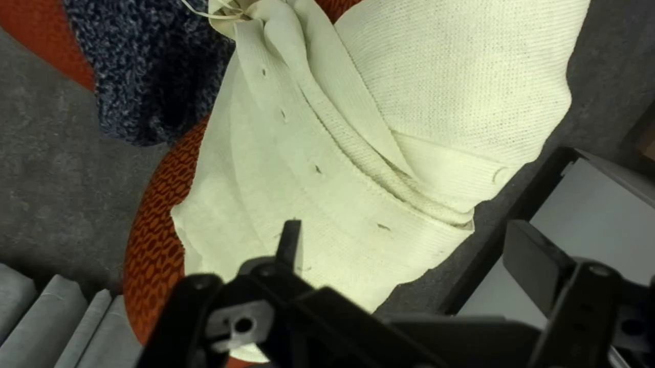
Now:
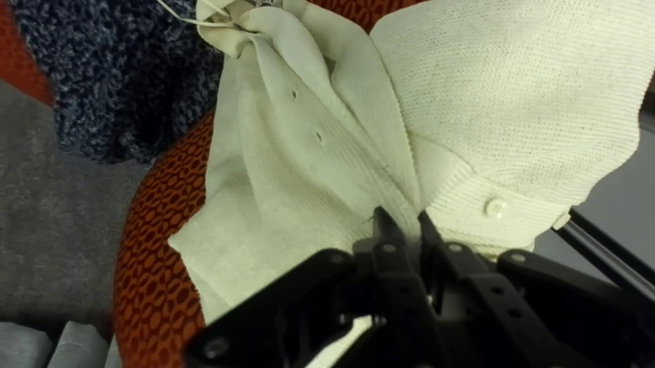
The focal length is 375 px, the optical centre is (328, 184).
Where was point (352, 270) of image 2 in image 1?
on the gripper
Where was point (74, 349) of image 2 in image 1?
[55, 301]
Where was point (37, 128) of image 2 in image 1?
[66, 89]
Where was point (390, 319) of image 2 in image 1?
on the gripper
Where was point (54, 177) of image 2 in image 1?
[72, 136]
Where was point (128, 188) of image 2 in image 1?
[137, 160]
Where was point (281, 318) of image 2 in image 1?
on the gripper
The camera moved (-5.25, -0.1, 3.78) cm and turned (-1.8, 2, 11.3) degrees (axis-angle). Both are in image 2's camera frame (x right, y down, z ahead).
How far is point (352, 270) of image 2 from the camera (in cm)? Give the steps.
Same point in image 1: it moves with the camera, so can't triangulate
Depth by eye ≈ 12.0 cm
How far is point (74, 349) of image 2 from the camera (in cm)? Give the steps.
Same point in image 1: (55, 301)
Lens distortion: small
Corrected for the turn = (55, 301) rotated by (1.8, -2, -11.3) degrees = (66, 344)
Parallax in x = 66 - 74 = -8 px, too small to triangulate
Depth by eye ≈ 129.0 cm
